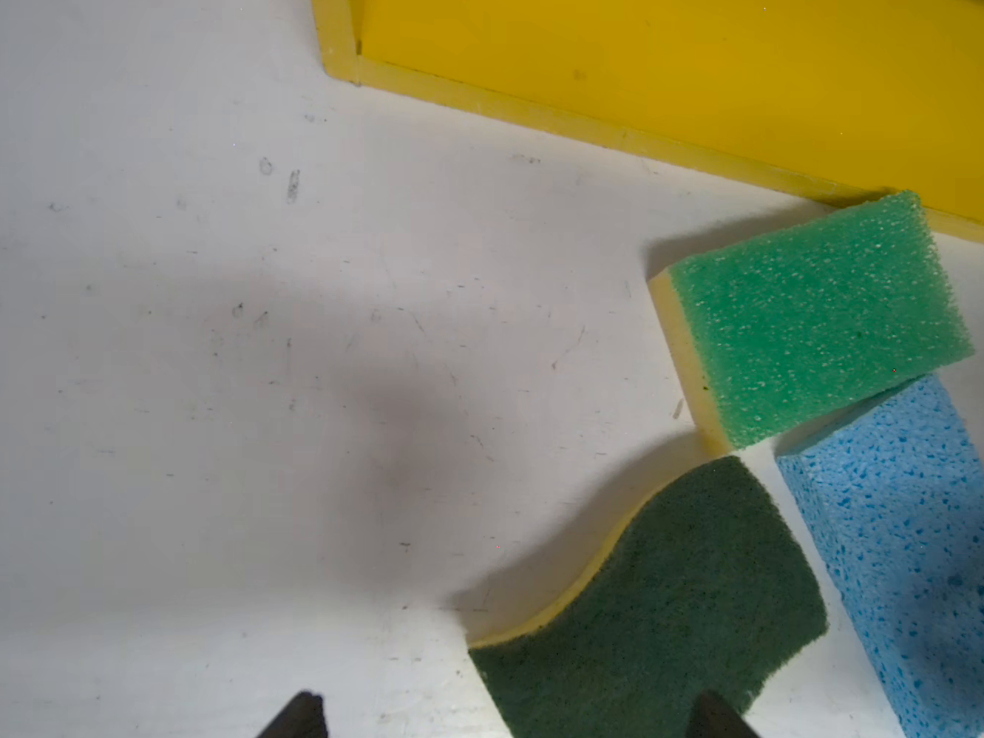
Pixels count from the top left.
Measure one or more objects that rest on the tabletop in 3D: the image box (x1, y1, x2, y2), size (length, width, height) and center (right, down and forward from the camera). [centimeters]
light green sponge: [650, 192, 972, 454], [11.7, 6.5, 2.1], [12.2, -1.6, 19.6] cm

